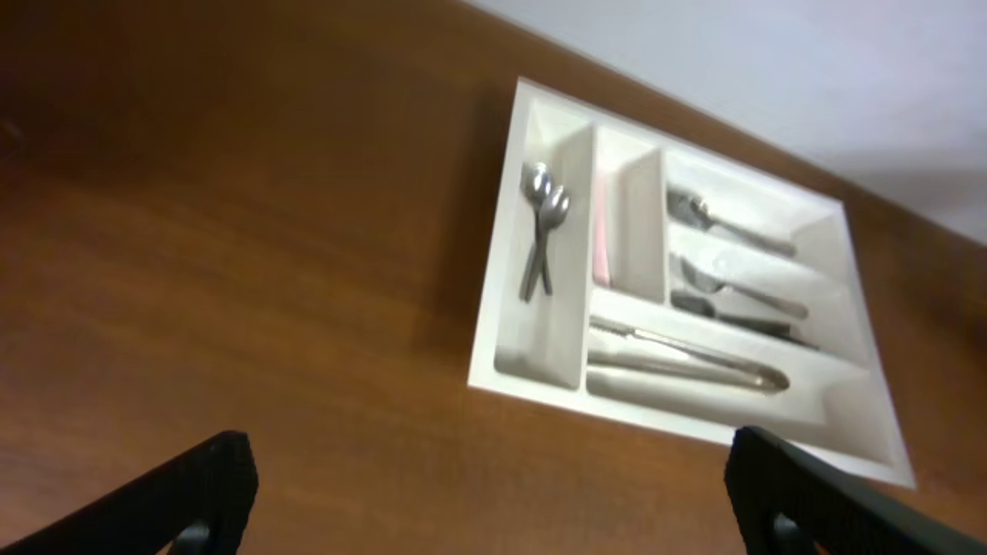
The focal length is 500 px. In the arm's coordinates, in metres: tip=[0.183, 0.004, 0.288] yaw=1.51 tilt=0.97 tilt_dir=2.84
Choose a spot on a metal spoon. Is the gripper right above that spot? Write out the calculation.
Metal spoon: pixel (552, 208)
Where the gripper would land: (353, 510)
Offset right in the image ~ 0.160 m
Offset up in the image ~ 0.281 m
Image right, in the arm's axes = (cos(yaw), sin(yaw)) = (cos(1.51), sin(1.51)) = (0.061, 0.998)
Image up, in the arm's axes = (-sin(yaw), cos(yaw)) = (-0.998, 0.061)
Move = offset right * image right + offset up * image up = 0.160 * (0.061, 0.998) + 0.281 * (-0.998, 0.061) = (-0.271, 0.177) m
Target = tip + move = (0.183, 0.004) + (-0.271, 0.177) = (-0.088, 0.181) m
Distance to move = sqrt((-0.271)**2 + 0.177**2) = 0.324 m
Lined up (within 0.02 m)? 0.324 >= 0.02, so no
